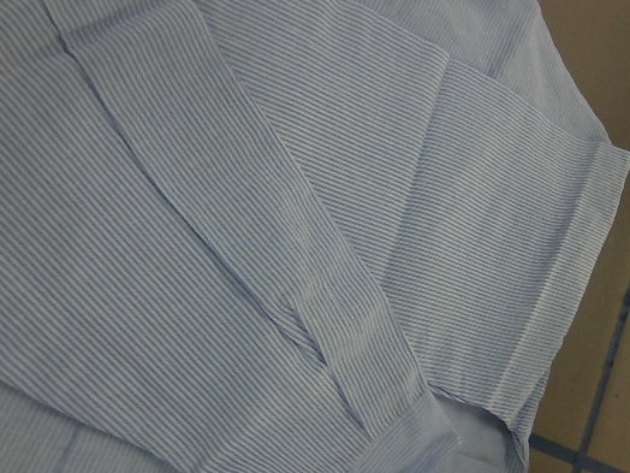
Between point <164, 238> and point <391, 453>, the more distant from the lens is point <391, 453>.
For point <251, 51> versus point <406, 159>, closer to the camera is point <251, 51>.
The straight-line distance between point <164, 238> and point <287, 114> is 8.8 cm.
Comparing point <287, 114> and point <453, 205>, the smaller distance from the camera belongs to point <287, 114>.
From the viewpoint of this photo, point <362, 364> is 30.8 cm away.
